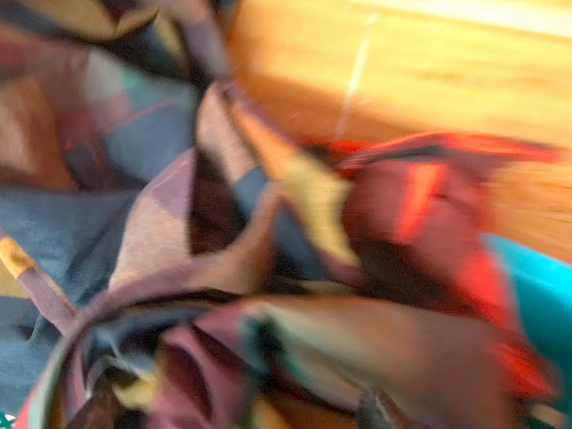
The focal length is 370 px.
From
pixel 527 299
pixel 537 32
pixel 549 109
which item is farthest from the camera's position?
pixel 537 32

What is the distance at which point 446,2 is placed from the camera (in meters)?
0.359

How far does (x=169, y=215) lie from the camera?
0.164 metres

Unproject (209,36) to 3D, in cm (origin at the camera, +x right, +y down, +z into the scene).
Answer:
(-6.4, -13.7, 29.2)

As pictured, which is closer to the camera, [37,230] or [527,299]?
[37,230]

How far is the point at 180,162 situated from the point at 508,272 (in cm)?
16.2

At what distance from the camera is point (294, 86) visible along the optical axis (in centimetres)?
36.9

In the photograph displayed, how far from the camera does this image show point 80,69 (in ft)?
0.621

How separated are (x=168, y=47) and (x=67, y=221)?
209 mm

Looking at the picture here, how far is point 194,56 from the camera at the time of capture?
313 millimetres

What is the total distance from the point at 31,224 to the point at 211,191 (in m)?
0.084

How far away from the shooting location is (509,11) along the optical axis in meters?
0.343

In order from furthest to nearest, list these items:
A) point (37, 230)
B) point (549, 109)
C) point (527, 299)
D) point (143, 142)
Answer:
point (549, 109), point (143, 142), point (527, 299), point (37, 230)

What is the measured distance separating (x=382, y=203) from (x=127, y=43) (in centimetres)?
24.9

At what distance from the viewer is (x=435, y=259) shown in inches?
6.43

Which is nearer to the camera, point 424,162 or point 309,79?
point 424,162

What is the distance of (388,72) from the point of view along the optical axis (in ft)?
1.152

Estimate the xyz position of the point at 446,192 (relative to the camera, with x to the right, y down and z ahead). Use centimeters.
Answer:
(7.0, -1.0, 17.6)

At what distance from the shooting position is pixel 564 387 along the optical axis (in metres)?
0.171

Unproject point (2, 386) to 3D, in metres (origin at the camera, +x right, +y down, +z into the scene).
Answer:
(-0.162, 0.091, 0.196)

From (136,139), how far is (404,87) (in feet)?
0.806

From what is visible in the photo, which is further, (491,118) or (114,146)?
(491,118)

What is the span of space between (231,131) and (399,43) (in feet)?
0.790
